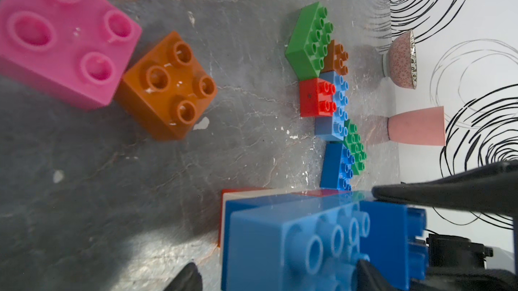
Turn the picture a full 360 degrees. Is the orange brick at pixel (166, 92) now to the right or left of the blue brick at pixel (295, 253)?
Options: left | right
left

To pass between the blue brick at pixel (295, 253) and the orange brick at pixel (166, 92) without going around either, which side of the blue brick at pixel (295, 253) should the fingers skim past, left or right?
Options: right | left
left

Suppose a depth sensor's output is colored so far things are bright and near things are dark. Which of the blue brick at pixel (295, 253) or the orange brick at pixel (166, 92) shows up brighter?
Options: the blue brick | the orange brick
the orange brick

